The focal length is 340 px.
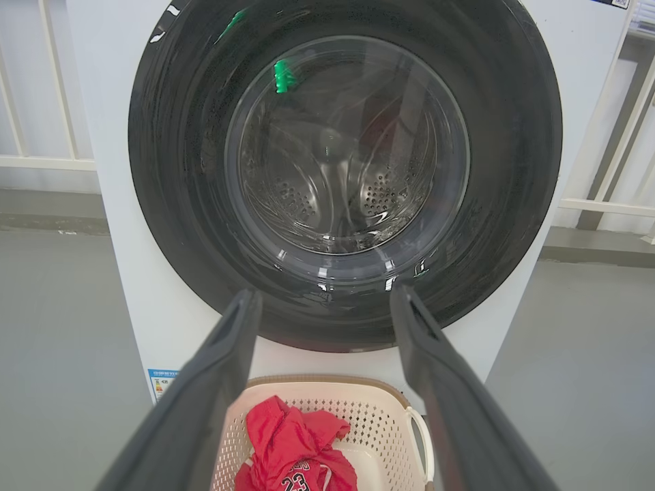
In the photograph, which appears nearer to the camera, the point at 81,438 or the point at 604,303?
the point at 81,438

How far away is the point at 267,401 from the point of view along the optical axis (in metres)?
0.532

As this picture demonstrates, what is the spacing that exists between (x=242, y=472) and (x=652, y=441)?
762mm

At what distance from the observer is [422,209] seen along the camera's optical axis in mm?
454

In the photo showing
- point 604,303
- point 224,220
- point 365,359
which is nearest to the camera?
point 224,220

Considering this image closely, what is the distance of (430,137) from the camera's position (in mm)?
397

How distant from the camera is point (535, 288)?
107.3 cm

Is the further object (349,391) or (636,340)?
(636,340)

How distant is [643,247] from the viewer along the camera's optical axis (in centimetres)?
129.0

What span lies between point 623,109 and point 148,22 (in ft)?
4.979

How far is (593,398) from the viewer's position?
2.312 ft

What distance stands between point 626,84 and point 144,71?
4.936 ft

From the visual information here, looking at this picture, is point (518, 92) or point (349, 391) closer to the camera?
point (518, 92)

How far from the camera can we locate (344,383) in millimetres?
546

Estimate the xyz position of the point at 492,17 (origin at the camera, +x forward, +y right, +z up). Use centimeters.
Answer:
(29.2, 14.8, 20.6)

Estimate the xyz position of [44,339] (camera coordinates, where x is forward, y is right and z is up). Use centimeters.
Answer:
(73.7, -62.3, -20.8)

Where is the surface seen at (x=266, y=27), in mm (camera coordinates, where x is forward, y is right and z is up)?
(304, -57, 201)

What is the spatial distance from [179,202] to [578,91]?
1.536 feet

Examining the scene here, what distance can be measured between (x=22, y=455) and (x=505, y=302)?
78.5cm

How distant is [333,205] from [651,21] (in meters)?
1.253

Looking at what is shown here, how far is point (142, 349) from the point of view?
0.509m

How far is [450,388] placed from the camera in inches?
2.76

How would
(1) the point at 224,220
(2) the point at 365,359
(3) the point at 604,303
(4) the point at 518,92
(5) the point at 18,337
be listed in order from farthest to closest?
1. (3) the point at 604,303
2. (5) the point at 18,337
3. (2) the point at 365,359
4. (1) the point at 224,220
5. (4) the point at 518,92
